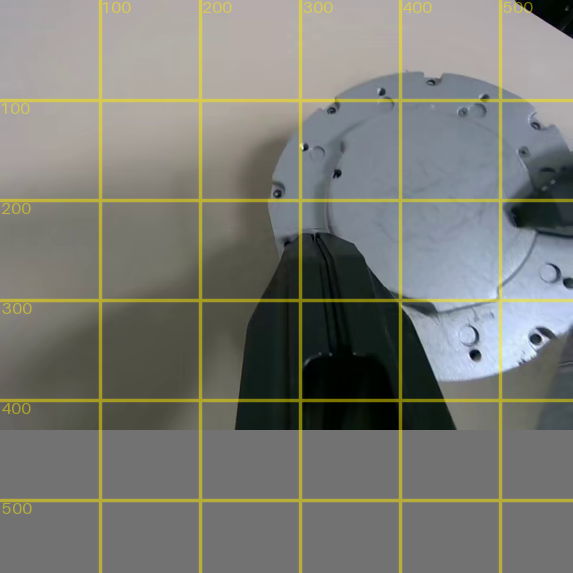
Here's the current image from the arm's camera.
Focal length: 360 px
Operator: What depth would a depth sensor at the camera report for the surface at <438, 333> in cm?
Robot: 9.3
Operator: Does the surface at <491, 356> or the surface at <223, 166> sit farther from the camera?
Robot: surface at <223, 166>
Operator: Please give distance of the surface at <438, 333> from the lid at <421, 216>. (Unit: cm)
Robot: 3.2
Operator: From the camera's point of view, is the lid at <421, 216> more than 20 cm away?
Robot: no
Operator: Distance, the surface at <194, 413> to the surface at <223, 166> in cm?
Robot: 8.3
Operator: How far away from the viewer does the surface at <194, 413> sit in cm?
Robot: 9.0
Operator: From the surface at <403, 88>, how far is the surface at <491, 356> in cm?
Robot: 8.5
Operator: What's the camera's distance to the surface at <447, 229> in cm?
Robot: 10.0
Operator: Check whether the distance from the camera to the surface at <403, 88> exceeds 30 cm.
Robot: no
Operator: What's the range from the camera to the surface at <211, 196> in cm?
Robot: 12.6
